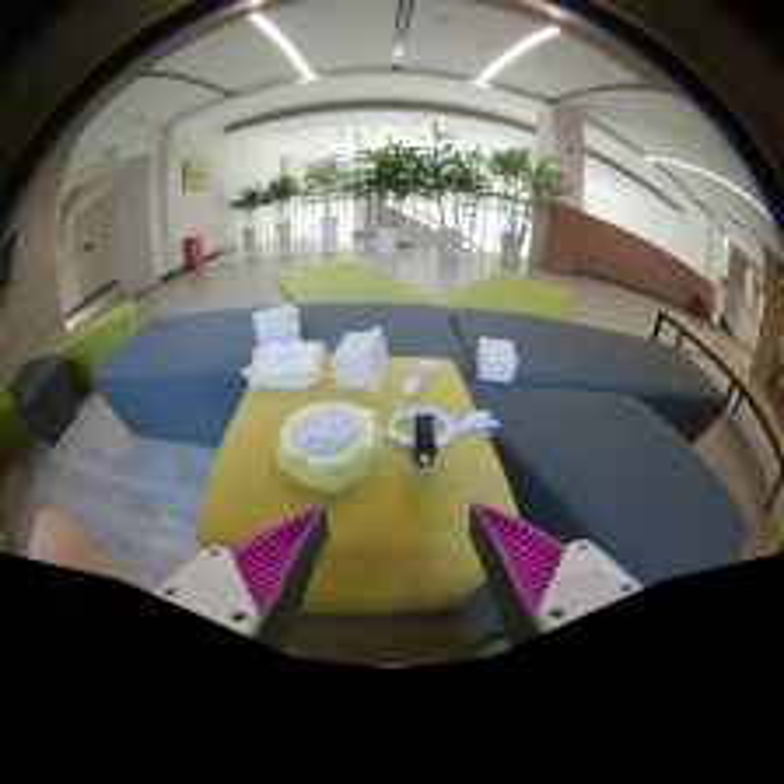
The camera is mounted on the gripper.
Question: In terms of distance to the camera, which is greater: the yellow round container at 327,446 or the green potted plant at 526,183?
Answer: green potted plant

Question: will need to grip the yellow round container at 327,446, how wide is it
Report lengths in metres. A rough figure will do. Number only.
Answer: 0.13

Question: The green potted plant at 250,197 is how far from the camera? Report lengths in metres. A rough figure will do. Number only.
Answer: 4.65

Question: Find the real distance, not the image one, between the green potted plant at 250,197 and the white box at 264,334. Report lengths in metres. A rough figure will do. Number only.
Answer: 5.96

